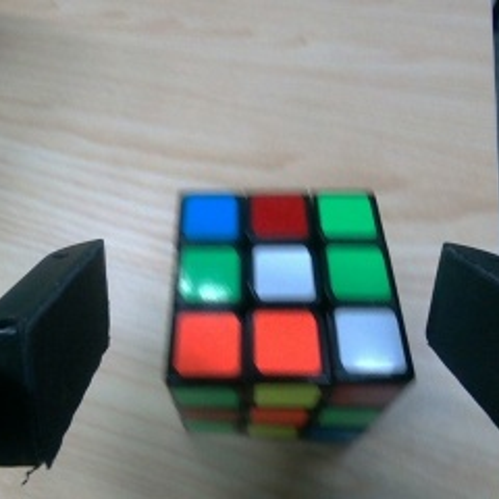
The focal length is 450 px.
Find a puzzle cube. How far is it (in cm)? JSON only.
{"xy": [283, 312], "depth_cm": 10.7}
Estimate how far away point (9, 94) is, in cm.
24.7
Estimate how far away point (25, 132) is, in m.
0.230
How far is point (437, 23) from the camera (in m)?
0.276
